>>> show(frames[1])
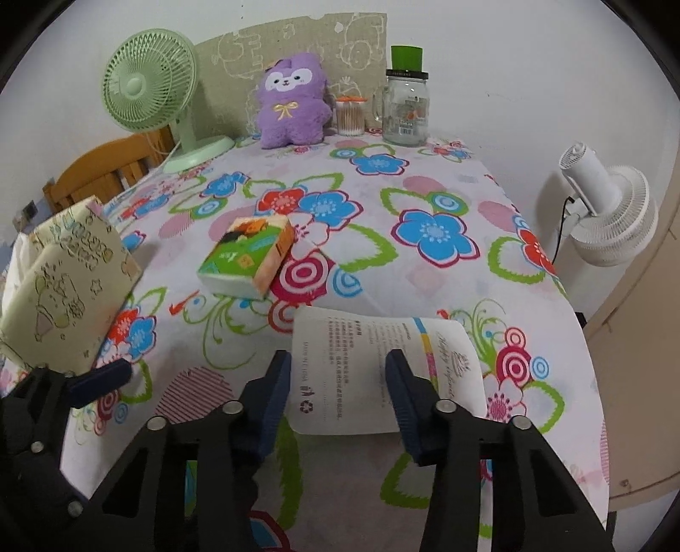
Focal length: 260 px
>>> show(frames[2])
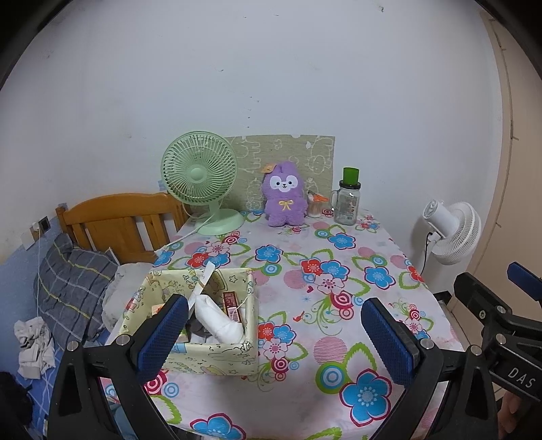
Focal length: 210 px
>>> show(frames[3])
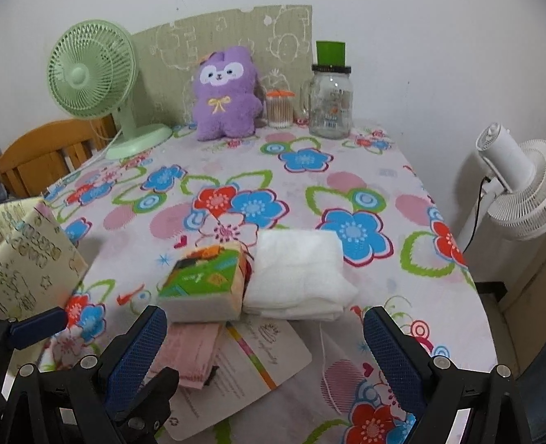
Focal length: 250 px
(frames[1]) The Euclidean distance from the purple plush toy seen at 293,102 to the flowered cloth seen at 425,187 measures 288mm.
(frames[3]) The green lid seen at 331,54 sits 355mm from the camera.
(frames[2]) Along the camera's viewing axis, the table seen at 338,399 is 221mm out.
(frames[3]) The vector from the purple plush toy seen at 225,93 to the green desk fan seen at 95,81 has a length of 256mm.
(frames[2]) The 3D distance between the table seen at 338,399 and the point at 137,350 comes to 289mm.
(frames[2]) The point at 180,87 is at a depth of 550mm.
